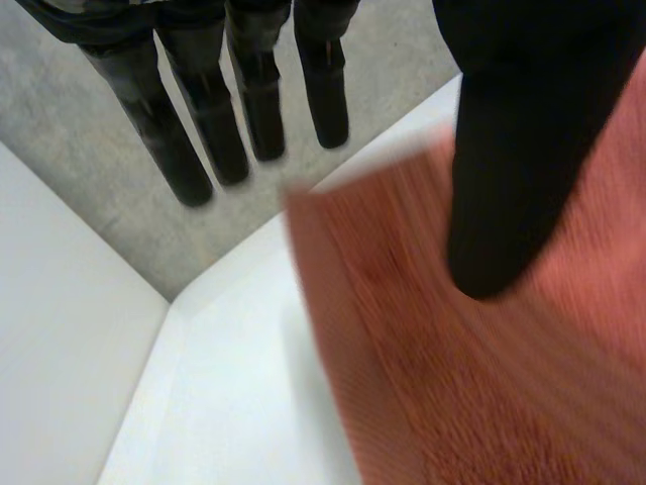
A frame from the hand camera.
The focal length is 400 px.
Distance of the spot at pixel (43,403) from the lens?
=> 12.1 inches.
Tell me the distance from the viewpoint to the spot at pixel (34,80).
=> 19.3 inches.
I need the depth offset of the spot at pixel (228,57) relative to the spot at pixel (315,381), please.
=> 11.3 inches.
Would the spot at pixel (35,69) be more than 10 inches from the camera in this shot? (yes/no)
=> Yes.
